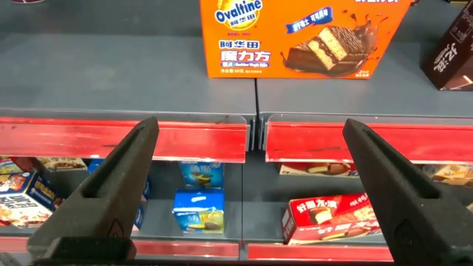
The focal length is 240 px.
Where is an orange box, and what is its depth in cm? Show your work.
Position in the image: (303, 37)
Opposite edges: (203, 39), (390, 39)
Span in the image = 390 - 203 = 187 px
Physical span ≈ 17.7 cm
Distance from the camera = focal length * physical span / span in the image = 240 * 17.7 / 187 = 22.7 cm
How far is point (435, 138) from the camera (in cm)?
23.2
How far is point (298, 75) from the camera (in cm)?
26.2
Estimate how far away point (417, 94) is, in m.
0.25
